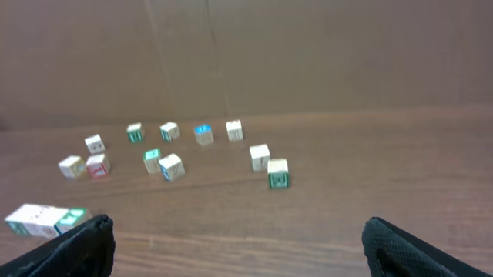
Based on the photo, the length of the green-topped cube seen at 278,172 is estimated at 0.043 meters.
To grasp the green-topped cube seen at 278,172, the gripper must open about 0.030 meters.
